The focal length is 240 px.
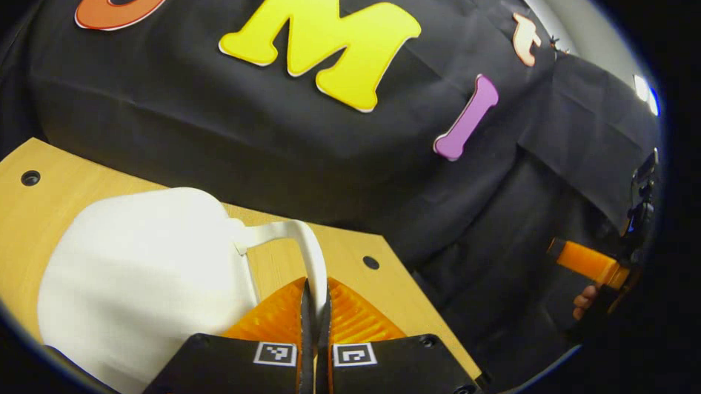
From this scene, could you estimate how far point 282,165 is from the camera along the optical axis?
18.41 inches

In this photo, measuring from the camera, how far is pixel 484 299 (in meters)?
0.870

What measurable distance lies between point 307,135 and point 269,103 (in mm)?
107

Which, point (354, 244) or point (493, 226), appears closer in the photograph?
point (354, 244)

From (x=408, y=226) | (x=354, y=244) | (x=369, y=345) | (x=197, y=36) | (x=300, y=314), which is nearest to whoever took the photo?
(x=369, y=345)

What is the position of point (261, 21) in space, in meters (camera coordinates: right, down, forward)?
(-0.143, -0.344, 0.275)

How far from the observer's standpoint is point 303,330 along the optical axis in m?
0.083

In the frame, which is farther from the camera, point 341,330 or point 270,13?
point 270,13

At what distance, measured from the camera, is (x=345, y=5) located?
0.998 ft

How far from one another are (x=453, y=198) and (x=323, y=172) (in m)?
0.477

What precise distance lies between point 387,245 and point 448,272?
359mm

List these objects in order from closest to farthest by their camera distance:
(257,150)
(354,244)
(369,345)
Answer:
(369,345), (257,150), (354,244)

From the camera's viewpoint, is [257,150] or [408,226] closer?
[257,150]

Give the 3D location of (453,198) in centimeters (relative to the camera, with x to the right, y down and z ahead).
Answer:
(35.4, 1.2, 75.2)

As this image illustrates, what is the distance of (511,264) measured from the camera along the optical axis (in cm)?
81.6

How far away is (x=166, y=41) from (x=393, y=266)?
2.569 ft

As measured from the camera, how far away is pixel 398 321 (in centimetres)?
44.3

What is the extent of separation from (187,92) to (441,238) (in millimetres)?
899

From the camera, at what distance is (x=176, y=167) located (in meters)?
0.373

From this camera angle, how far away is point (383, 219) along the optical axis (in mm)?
699

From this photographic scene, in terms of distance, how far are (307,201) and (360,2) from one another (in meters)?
0.523

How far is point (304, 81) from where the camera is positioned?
0.378m

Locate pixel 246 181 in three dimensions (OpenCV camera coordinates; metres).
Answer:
(-0.218, -0.036, 0.459)
